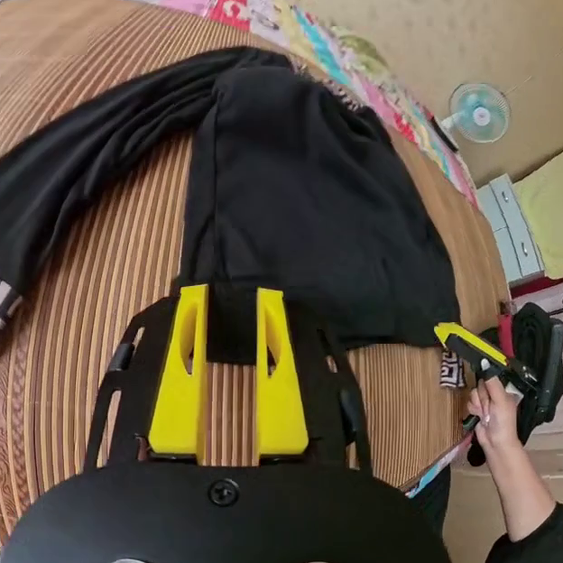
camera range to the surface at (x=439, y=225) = 579mm
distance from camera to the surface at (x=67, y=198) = 139mm
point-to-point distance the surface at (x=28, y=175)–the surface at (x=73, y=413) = 185mm
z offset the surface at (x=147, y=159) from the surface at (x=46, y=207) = 73mm
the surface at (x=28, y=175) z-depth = 123mm
